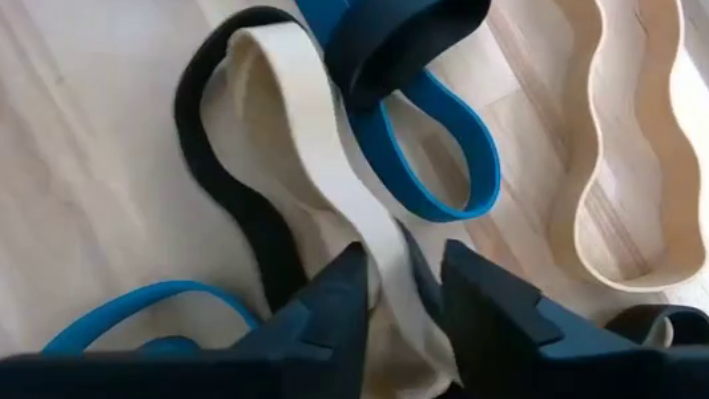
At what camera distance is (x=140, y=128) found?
134mm

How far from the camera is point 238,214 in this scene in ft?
0.441

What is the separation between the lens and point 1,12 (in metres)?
0.132

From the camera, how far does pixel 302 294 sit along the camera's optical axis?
75mm

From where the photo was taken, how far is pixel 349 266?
8.7 centimetres

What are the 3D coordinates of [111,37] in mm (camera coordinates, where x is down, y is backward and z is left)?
(-51, -135, 76)

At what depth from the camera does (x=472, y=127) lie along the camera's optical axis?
0.442 ft

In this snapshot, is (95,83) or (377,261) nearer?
(377,261)

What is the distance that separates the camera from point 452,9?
0.126 metres

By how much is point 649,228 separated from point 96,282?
0.593 ft

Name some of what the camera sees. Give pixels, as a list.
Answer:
- tan band [335, 197]

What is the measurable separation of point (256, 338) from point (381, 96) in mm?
85

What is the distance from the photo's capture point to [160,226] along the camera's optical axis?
13.3cm

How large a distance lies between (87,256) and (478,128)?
0.407ft

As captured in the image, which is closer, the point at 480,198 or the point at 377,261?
the point at 377,261

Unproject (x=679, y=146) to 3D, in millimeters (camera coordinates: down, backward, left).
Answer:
(-18, -144, -112)

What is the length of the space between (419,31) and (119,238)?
108mm

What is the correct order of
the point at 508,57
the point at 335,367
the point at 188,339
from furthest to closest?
1. the point at 508,57
2. the point at 188,339
3. the point at 335,367
